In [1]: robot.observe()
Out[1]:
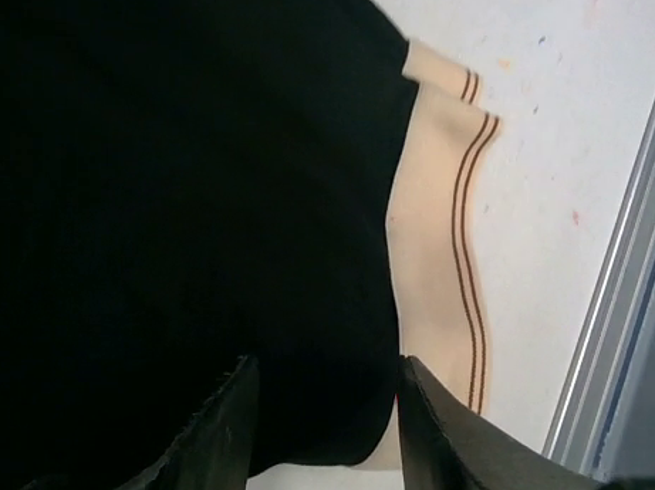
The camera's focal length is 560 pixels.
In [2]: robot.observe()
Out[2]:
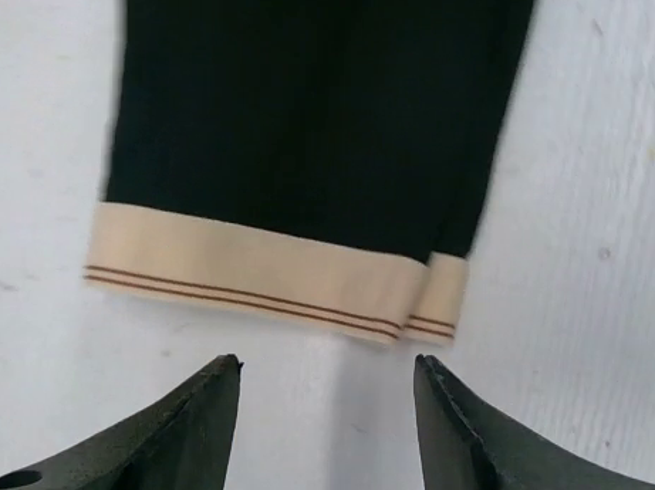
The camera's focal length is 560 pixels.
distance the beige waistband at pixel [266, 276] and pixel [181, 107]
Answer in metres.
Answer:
0.077
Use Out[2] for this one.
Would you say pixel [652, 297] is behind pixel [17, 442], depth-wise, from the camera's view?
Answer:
No.
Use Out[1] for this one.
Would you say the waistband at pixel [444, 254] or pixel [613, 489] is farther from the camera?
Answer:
waistband at pixel [444, 254]
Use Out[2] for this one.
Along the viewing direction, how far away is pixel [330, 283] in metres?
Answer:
0.226
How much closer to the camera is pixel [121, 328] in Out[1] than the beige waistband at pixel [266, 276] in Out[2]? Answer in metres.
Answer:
0.082
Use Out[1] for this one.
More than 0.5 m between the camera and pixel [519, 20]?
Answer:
No.
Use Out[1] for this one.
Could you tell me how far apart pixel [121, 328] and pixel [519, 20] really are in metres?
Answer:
0.208
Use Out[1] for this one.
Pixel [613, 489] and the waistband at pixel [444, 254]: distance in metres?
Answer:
0.190
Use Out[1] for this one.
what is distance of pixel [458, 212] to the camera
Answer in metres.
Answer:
0.224
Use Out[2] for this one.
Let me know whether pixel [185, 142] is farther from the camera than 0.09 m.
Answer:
Yes.
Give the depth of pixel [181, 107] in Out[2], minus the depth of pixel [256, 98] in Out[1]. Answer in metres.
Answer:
0.069
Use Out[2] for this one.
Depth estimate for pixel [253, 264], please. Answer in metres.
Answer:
0.224
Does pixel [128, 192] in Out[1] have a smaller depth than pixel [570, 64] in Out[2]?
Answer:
Yes.
